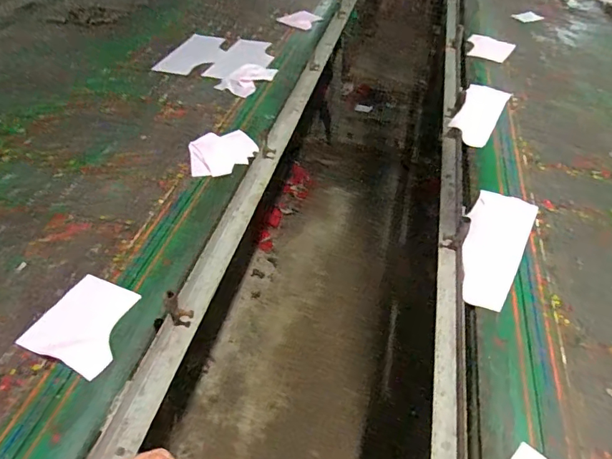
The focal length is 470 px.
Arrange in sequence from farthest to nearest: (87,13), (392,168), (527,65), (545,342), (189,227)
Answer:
(392,168)
(87,13)
(527,65)
(189,227)
(545,342)

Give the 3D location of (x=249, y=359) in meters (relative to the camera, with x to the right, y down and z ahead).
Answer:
(-0.210, 0.481, 1.725)

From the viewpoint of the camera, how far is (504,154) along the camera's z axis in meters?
1.094

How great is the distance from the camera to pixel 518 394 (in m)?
0.646

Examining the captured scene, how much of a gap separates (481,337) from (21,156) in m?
1.066

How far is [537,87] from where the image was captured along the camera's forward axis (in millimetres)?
1396

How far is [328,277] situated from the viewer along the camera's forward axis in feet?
6.988

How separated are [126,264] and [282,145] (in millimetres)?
506

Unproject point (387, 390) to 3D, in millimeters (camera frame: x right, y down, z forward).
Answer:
(279, 551, 1592)

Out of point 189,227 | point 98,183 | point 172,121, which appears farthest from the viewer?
point 172,121

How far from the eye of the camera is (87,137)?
1184 mm

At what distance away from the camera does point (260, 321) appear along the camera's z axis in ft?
6.077

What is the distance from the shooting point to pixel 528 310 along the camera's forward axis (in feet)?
2.467

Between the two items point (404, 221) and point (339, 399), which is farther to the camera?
point (404, 221)

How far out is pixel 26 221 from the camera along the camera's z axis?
0.948 meters

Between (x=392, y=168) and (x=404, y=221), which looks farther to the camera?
(x=392, y=168)

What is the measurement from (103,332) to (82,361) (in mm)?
56

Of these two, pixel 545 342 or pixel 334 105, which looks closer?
pixel 545 342

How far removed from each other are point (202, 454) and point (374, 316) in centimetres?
84.6

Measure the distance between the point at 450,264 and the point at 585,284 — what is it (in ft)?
0.738

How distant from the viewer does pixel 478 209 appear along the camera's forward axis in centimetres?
93.7

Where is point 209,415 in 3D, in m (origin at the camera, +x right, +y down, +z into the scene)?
(-0.318, 0.615, 1.546)

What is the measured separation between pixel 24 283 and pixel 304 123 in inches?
86.99
